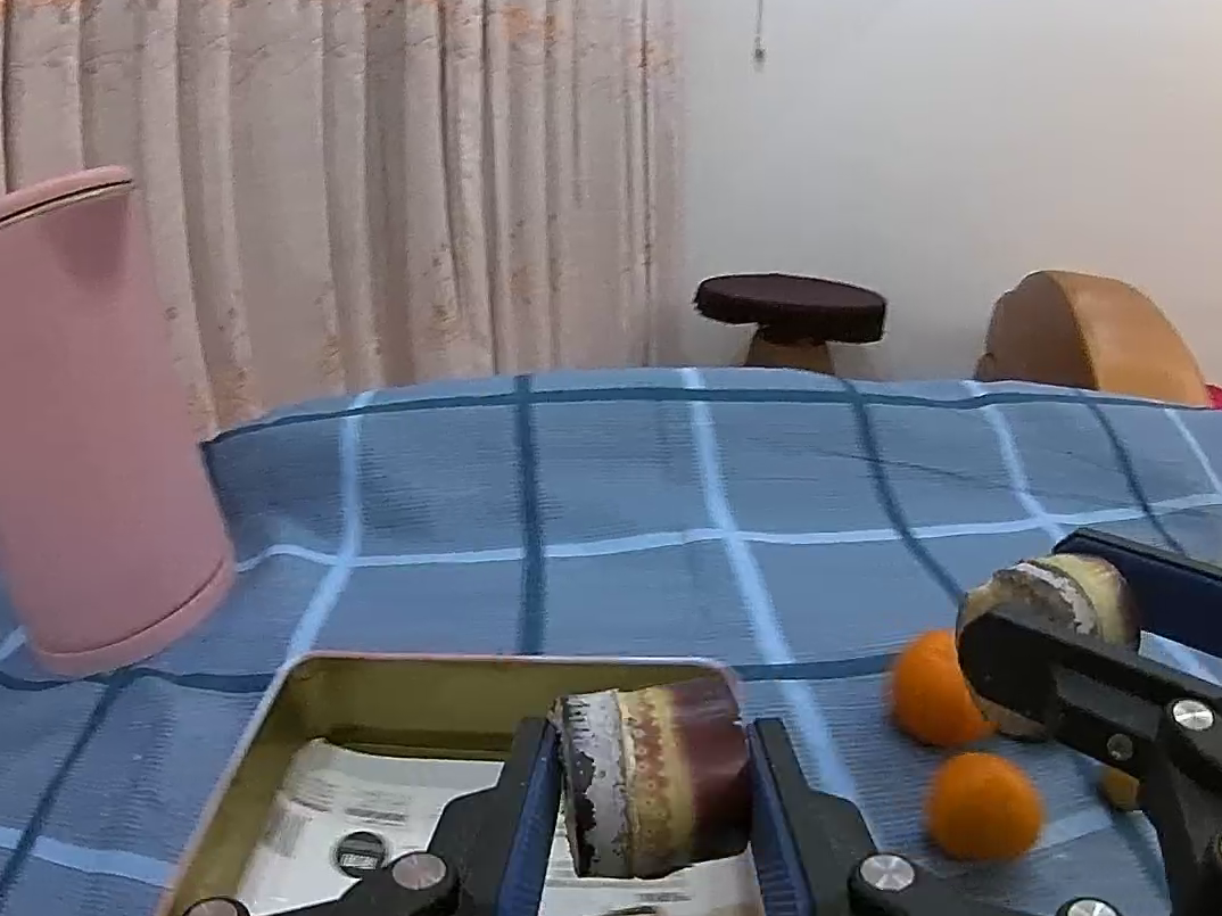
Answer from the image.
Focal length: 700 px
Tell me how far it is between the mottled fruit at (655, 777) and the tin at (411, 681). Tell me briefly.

Estimated: 141 mm.

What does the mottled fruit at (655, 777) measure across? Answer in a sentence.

It measures about 29 mm.

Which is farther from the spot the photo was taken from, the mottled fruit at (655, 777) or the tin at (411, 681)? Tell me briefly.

Looks like the tin.

